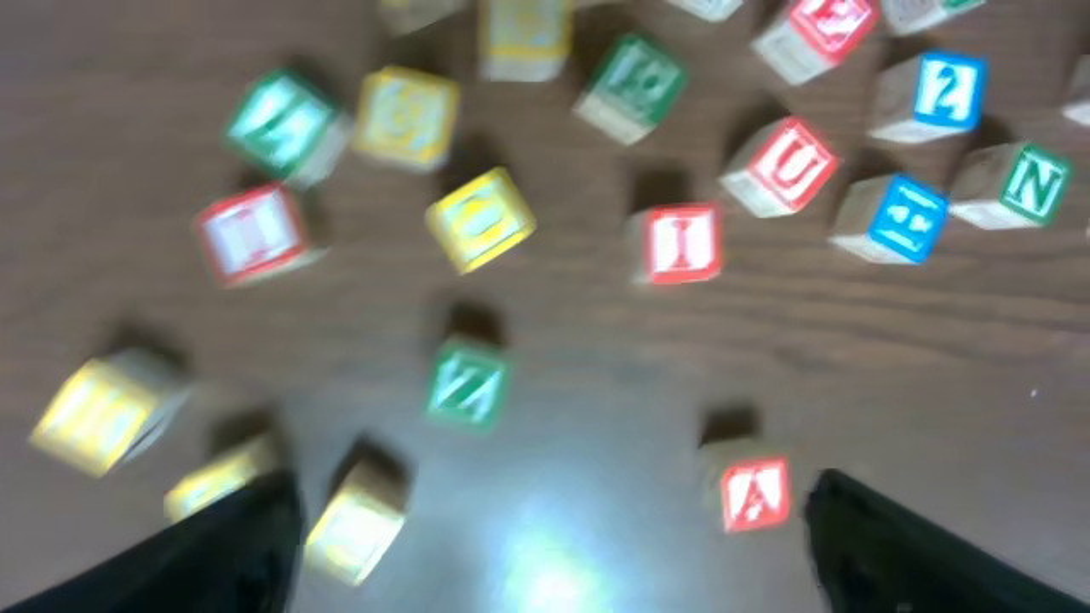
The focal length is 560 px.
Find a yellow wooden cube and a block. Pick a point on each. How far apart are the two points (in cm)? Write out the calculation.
Yellow wooden cube: at (479, 220), depth ≈ 22.2 cm
Block: at (625, 101), depth ≈ 22.3 cm
Difference across the image ≈ 7.6 cm
Depth difference = 22.3 - 22.2 = 0.1 cm
Straight-line distance = √(difference across the image² + depth difference²) = √(7.6² + 0.1²) = 7.6 cm
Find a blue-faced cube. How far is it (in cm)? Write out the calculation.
Location: (929, 108)
Edge pixels: (922, 142), (937, 52)
Apparent size = √((937 - 922)² + (142 - 52)²) = 91 px
Real size ≈ 3.8 cm
Distance = focal length · real size / apparent size = 560 · 3.8 / 91 = 23.4 cm
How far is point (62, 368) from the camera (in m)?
0.237
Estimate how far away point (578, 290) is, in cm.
25.8
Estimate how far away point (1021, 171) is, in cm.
24.5
